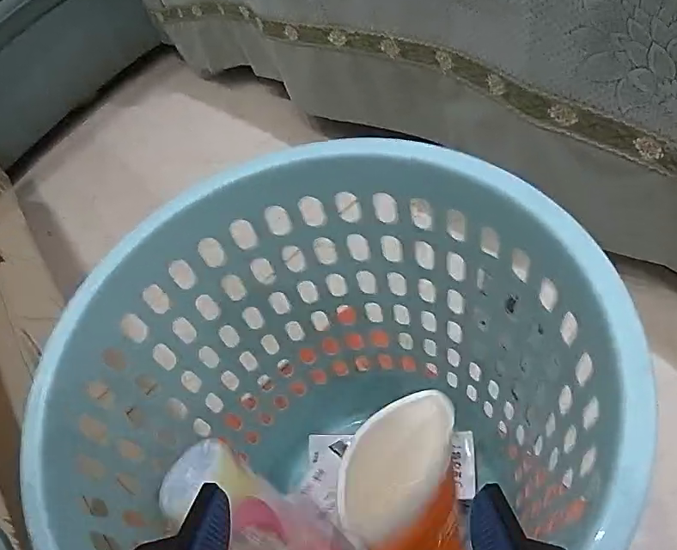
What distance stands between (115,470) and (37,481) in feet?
0.19

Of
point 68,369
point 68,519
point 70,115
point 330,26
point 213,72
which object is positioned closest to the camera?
point 68,519

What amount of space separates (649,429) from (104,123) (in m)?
1.27

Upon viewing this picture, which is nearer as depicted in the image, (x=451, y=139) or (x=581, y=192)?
(x=581, y=192)

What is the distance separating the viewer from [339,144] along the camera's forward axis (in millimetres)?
280

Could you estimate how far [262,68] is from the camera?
35.54 inches

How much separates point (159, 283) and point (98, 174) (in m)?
0.85

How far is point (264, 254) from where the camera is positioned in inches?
12.62

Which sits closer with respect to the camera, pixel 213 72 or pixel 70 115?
pixel 213 72

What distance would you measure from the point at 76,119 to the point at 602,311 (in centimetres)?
137.7

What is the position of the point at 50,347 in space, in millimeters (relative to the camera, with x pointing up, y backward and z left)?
(-32, -246, 151)

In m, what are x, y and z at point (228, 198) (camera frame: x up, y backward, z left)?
(0.044, -0.292, 0.061)

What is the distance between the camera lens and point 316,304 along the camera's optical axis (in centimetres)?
35.5

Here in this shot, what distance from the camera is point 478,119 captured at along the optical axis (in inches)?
22.16

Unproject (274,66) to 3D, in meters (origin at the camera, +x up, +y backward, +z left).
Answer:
(0.356, -0.847, 0.108)

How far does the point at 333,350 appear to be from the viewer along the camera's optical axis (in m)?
0.38

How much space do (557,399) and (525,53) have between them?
344mm

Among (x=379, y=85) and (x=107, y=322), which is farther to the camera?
(x=379, y=85)

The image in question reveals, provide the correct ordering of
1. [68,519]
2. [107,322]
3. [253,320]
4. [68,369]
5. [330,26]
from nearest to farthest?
[68,519] → [68,369] → [107,322] → [253,320] → [330,26]

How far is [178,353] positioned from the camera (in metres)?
0.31

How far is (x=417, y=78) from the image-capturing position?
0.60 meters

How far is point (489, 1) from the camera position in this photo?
42.8 cm

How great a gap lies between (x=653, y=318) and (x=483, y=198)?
38.5cm
